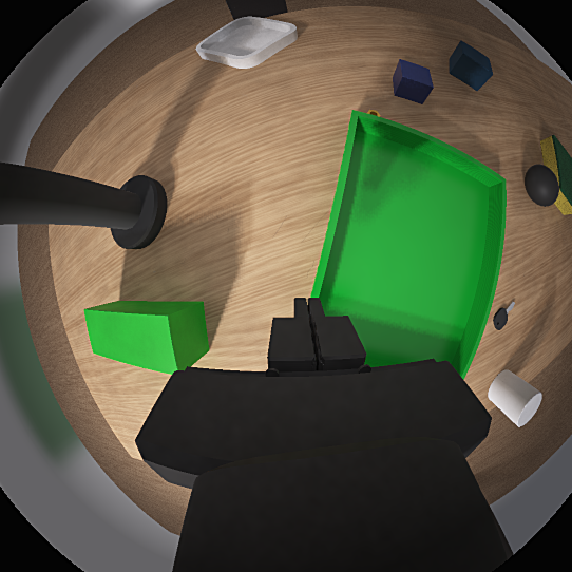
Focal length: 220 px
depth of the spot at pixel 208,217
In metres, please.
About 0.206 m.
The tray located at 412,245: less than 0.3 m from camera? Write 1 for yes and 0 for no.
1
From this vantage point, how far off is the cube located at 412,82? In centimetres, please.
Somewhere near 12.8 cm.
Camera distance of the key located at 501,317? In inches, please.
The camera is 6.6 in from the key located at 501,317.
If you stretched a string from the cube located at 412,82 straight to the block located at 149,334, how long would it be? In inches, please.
Around 14.1 in, point to point.
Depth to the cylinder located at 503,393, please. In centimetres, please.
Looks like 15.1 cm.
